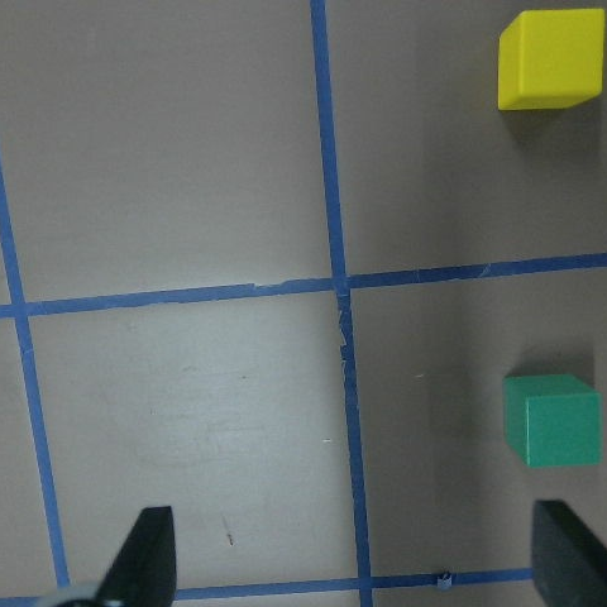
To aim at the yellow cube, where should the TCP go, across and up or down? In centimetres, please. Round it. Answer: right 13 centimeters, then up 19 centimeters
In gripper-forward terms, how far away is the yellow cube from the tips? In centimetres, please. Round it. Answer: 21 centimeters
